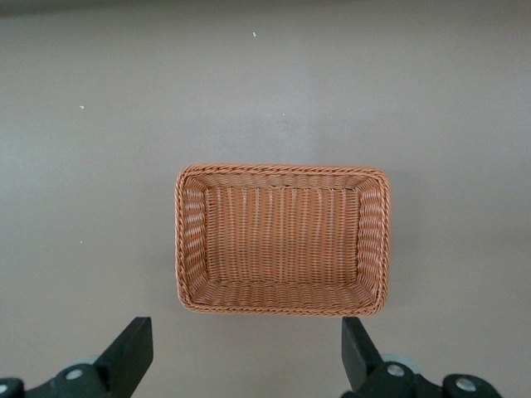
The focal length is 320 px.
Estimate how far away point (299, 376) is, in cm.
59.0
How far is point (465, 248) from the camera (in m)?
0.568
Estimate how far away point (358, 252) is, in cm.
56.4
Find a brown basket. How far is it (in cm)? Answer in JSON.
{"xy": [275, 240], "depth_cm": 57.0}
